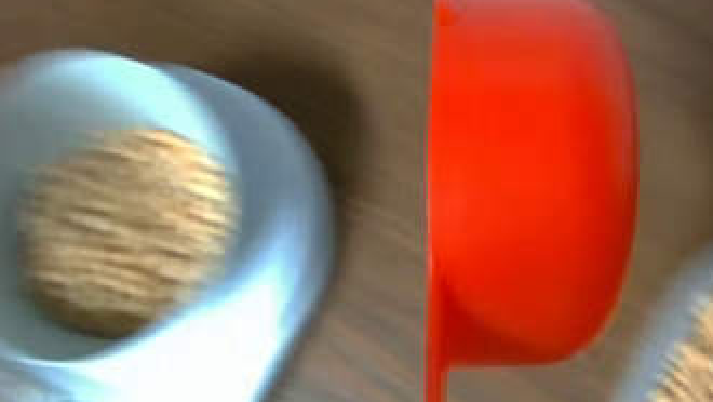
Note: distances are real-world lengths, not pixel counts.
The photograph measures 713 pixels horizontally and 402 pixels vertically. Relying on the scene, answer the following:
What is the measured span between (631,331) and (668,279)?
29 millimetres

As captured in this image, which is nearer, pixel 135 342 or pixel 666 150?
pixel 135 342

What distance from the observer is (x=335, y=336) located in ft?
1.069

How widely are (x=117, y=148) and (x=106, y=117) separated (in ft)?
0.043

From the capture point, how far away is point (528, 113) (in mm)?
98

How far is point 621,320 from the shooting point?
303 millimetres

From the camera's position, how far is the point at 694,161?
0.312m

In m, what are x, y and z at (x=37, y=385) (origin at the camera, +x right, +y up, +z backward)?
(-0.144, -0.085, -0.327)

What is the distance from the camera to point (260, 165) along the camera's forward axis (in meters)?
0.309

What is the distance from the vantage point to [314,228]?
0.314m

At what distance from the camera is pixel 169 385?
0.312 metres

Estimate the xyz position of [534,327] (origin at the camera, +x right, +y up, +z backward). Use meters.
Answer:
(0.026, -0.018, -0.097)

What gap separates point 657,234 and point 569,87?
0.236m

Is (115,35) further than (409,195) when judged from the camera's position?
Yes

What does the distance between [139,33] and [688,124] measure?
0.899 ft

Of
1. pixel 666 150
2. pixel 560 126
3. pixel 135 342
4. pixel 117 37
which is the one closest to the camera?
pixel 560 126

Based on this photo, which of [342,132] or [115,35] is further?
[115,35]

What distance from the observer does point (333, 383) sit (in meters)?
0.322

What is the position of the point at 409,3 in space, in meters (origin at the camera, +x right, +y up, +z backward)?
(0.027, 0.096, -0.356)

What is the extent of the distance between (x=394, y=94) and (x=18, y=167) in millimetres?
167

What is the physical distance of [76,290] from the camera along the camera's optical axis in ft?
0.969

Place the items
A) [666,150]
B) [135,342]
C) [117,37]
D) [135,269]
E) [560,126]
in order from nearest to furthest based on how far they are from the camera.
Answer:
[560,126], [135,342], [135,269], [666,150], [117,37]

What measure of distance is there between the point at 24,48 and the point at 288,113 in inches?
5.69
